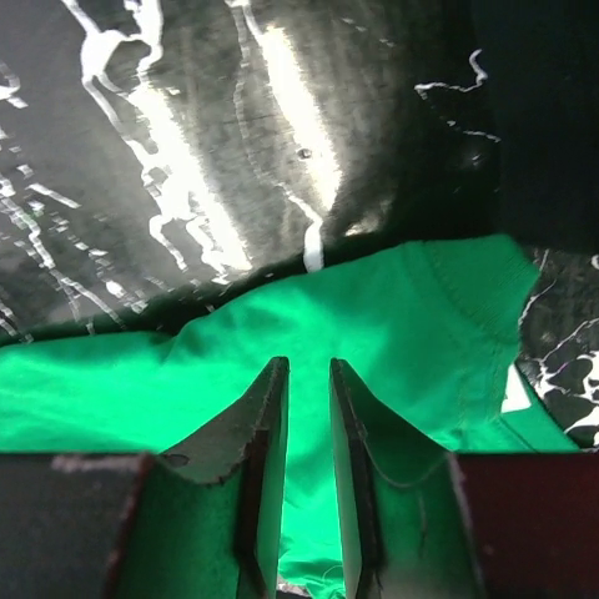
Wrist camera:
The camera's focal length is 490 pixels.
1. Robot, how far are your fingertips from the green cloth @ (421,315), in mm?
38 mm.
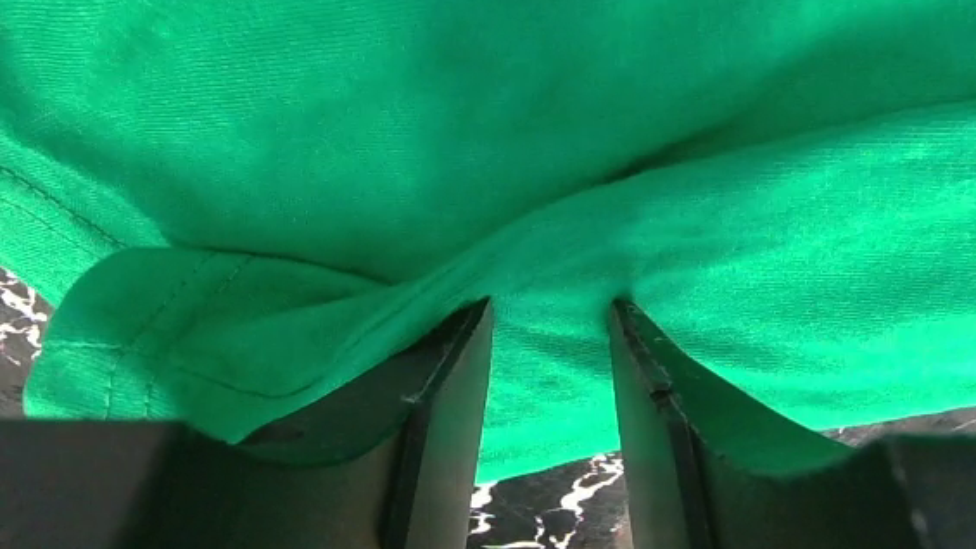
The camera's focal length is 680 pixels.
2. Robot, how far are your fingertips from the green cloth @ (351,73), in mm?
69 mm.
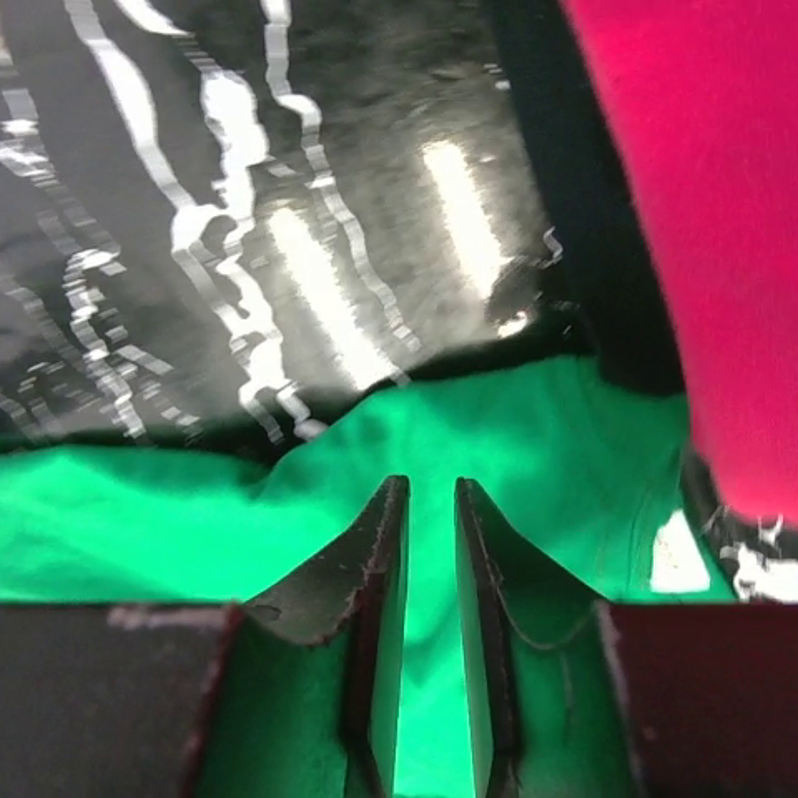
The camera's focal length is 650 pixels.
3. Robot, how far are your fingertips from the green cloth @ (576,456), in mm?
40 mm.
